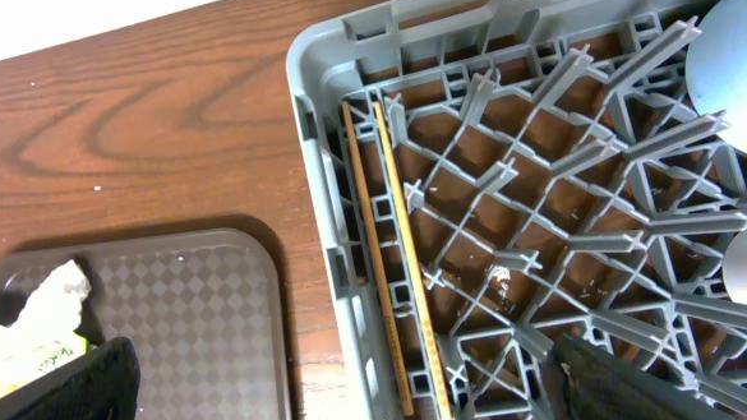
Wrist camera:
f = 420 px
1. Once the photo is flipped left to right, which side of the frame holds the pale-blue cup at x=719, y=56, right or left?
left
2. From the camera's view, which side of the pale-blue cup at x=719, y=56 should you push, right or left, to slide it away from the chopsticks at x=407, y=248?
left
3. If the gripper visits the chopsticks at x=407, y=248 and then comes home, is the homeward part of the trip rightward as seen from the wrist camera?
no
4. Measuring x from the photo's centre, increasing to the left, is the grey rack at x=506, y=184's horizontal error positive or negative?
negative
